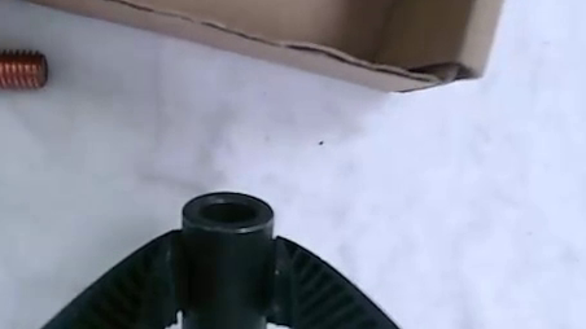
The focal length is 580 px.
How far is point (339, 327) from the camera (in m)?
0.102
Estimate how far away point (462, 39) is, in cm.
11.4
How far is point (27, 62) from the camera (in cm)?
14.4
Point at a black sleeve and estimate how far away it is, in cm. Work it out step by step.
Location: (226, 290)
Endpoints: (178, 286), (274, 286)
Size in the image = 274 − 178 = 96 px
Real size ≈ 2.1 cm
Depth = focal length × real size / size in the image = 580 × 2.1 / 96 = 12.7 cm
